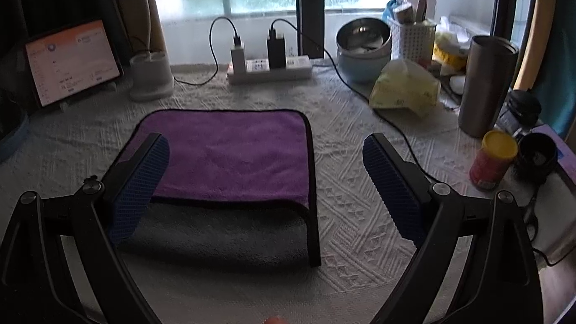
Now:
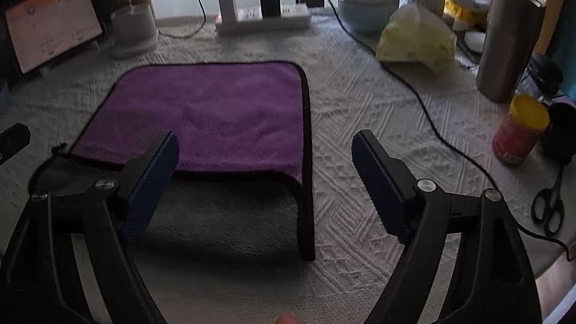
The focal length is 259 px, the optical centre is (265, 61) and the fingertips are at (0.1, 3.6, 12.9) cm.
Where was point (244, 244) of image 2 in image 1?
[267, 255]
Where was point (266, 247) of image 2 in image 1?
[284, 256]
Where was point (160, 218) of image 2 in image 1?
[195, 238]
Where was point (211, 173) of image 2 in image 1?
[234, 202]
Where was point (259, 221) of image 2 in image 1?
[277, 238]
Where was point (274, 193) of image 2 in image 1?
[287, 217]
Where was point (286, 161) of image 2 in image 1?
[295, 192]
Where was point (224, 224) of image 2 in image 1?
[249, 241]
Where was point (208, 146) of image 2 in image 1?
[229, 181]
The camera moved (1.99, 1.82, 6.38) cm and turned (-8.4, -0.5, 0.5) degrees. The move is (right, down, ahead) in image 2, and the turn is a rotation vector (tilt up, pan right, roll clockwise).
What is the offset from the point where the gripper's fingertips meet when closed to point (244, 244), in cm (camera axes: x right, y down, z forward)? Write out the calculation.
Same point in image 1: (267, 255)
Lens distortion: too large to triangulate
Estimated depth: about 16.0 cm
Right of the camera: about -1.6 cm
Down from the camera: about 14.0 cm
From the fingertips = (right, down, depth) - fingertips = (-1.6, 14.0, 16.0) - (0.1, 3.6, 12.9) = (-1.7, 10.4, 3.1) cm
Would the fingertips close on that exact spot? no
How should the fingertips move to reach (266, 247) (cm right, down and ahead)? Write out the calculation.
Same point in image 1: (284, 256)
Lens distortion: too large to triangulate
Estimated depth: about 15.8 cm
Right of the camera: about 0.1 cm
Down from the camera: about 14.1 cm
From the fingertips = (right, down, depth) - fingertips = (0.1, 14.1, 15.8) - (0.1, 3.6, 12.9) = (0.0, 10.5, 2.9) cm
Would the fingertips close on that exact spot? no
